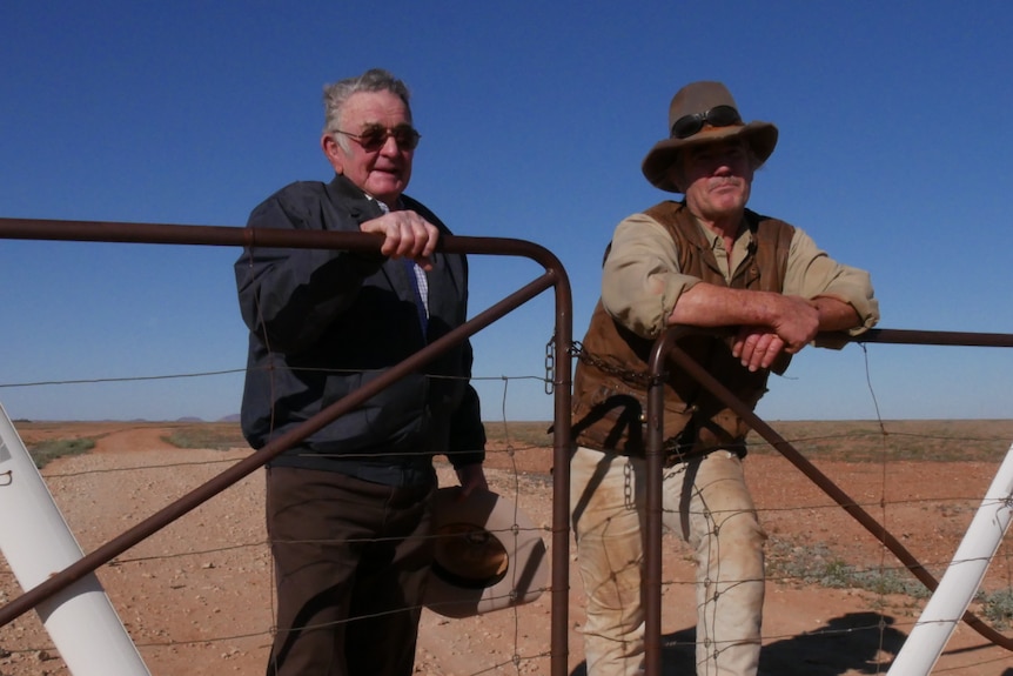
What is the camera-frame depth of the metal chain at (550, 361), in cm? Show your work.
Opposite edges: (551, 336), (548, 394)
True size parallel to the image plane ≈ 18.4 cm
Size in pixels = √((551 - 548)² + (394 - 336)²) = 58 px
Focal length ≈ 990 px
Distance = focal length · true size / size in pixels = 990 · 18.4 / 58 = 314.1 cm
